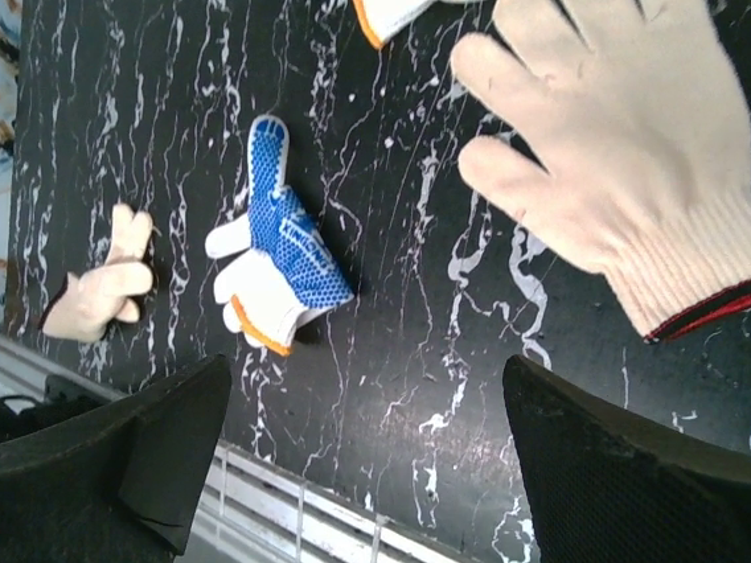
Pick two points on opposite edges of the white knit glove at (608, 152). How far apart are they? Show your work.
Actual size ≈ 18.7 cm
Endpoints: (553, 0), (671, 322)
Apparent size = √((671 − 553)² + (322 − 0)²) = 343 px
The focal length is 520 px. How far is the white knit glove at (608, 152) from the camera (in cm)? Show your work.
Distance from the camera = focal length × actual size / apparent size = 520 × 18.7 / 343 = 28.3 cm
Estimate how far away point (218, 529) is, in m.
0.46
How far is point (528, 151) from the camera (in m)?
0.30
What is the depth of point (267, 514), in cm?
42.4
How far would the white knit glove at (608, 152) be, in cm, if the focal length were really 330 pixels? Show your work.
Distance from the camera = focal length × actual size / apparent size = 330 × 18.7 / 343 = 18.0 cm
